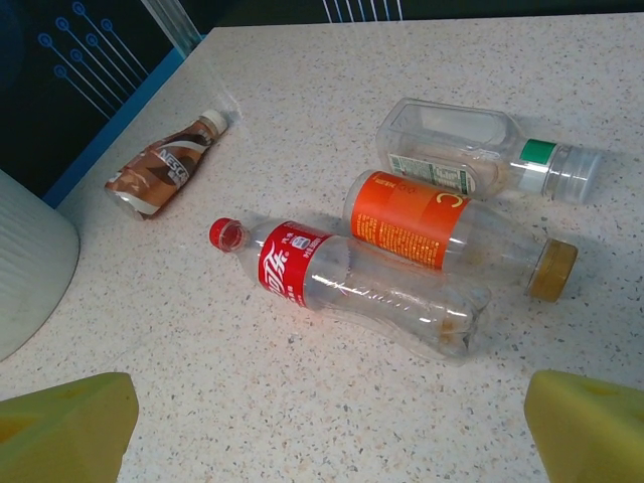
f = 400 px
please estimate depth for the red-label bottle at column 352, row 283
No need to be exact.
It's about 28 centimeters away.
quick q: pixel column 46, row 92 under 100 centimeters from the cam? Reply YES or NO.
YES
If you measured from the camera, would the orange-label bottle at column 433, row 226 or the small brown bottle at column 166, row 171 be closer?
The orange-label bottle is closest.
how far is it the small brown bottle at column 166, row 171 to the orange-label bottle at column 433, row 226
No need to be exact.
31 centimeters or so.
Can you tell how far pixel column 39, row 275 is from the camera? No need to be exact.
43 centimeters.
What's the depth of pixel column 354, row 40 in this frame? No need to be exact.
Roughly 52 centimeters.
